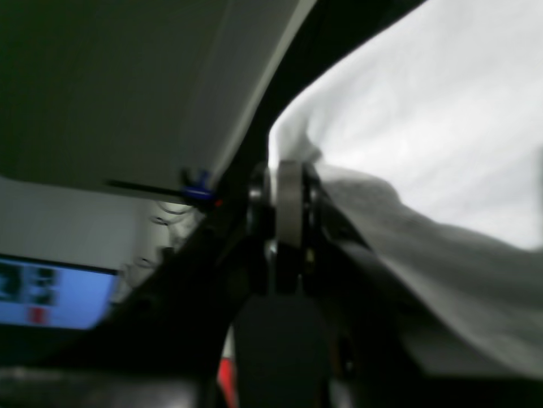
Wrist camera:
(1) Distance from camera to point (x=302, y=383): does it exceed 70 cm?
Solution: No
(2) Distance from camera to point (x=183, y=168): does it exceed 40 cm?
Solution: Yes
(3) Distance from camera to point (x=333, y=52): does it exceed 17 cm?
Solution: Yes
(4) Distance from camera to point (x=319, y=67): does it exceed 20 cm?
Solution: Yes
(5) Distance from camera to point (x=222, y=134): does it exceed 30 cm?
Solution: Yes
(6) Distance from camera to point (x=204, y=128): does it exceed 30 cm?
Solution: Yes
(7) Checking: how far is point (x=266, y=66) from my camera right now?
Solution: The image puts point (x=266, y=66) at a depth of 56 cm.
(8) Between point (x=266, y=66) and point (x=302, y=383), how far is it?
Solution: The vector from point (x=302, y=383) to point (x=266, y=66) has a length of 50 cm.
